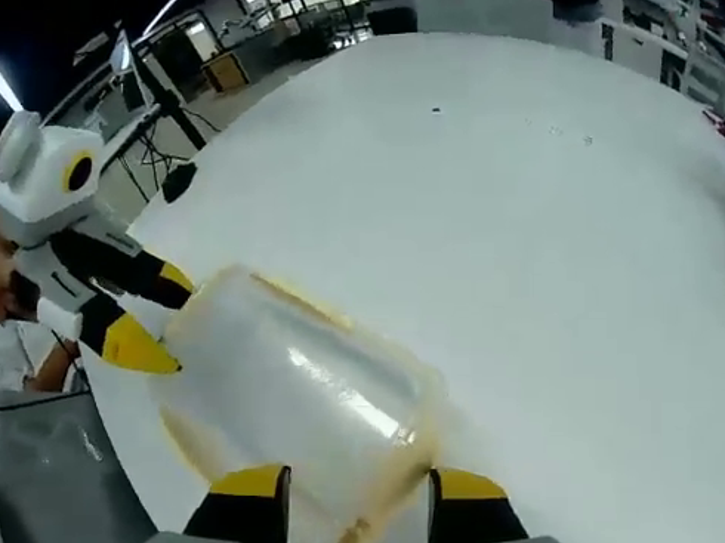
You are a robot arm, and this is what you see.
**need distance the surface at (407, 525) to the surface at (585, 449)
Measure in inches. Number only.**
4.8

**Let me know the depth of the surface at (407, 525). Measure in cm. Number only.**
14.0

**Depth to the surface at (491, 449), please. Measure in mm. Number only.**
155

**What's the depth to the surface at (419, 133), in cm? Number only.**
36.4

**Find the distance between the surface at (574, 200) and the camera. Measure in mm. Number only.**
243

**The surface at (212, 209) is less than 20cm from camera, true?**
Nope.

